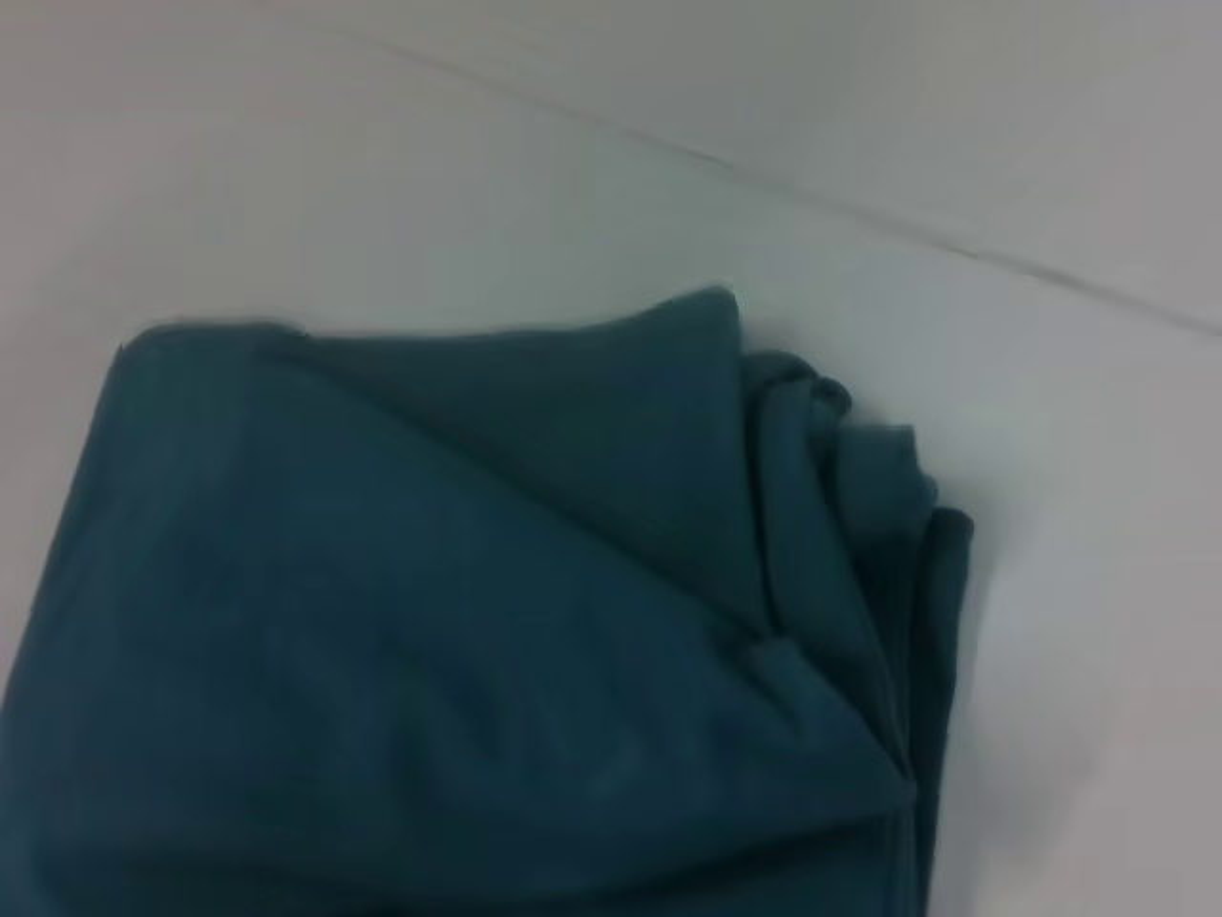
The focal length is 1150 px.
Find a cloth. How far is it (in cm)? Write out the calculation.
Position in the image: (541, 621)
Endpoints: (35, 603), (957, 603)
Size in the image = 957 − 35 = 922 px
Physical size ≈ 28.7 cm
Distance from the camera = focal length × physical size ÷ size in the image = 1150 × 28.7 ÷ 922 = 35.8 cm
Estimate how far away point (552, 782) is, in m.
0.312
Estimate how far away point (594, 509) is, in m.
0.361
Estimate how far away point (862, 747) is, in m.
0.306
